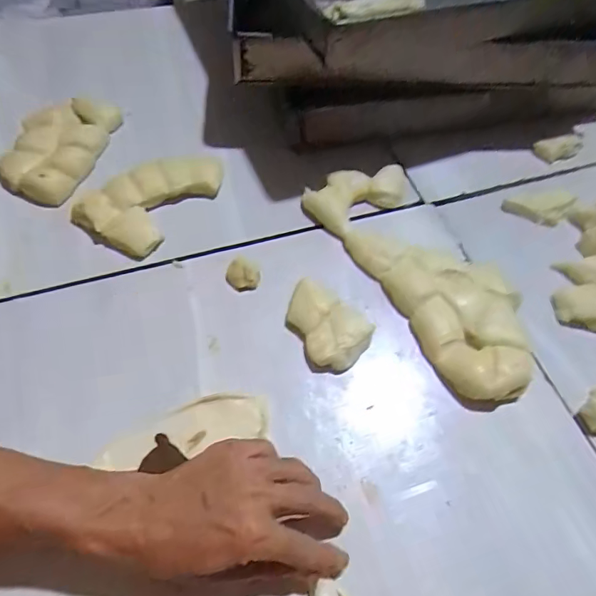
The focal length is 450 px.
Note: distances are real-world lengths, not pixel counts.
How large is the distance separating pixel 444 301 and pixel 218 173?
0.273m

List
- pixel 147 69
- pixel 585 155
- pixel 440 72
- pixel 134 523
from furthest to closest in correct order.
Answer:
pixel 147 69 > pixel 585 155 > pixel 440 72 > pixel 134 523

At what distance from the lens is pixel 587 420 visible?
0.380 m

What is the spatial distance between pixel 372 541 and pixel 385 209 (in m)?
0.335

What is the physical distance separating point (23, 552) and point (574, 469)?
17.03 inches

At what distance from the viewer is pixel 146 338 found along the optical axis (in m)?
0.450

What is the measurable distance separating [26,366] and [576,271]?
0.556 meters

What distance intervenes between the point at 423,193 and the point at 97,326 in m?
0.381

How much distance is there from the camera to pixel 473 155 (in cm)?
56.7

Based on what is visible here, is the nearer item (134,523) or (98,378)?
(134,523)

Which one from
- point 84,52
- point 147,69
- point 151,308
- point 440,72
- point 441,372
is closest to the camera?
point 441,372

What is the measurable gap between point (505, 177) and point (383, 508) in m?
0.404

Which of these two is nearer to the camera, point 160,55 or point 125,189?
point 125,189

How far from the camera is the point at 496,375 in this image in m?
0.381

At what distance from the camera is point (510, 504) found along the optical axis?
0.402m

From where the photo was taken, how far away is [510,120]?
55.2 centimetres

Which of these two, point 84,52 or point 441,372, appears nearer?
point 441,372

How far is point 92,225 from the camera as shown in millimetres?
465

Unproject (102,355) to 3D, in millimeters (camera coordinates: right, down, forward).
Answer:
(-192, 56, 445)

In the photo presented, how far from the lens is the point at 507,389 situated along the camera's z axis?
37.7cm

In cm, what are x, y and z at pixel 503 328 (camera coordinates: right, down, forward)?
(19.0, 2.8, 41.7)

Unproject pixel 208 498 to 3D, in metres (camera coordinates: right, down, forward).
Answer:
(-0.057, 0.127, 0.288)

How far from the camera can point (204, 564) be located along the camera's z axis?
27.3 cm
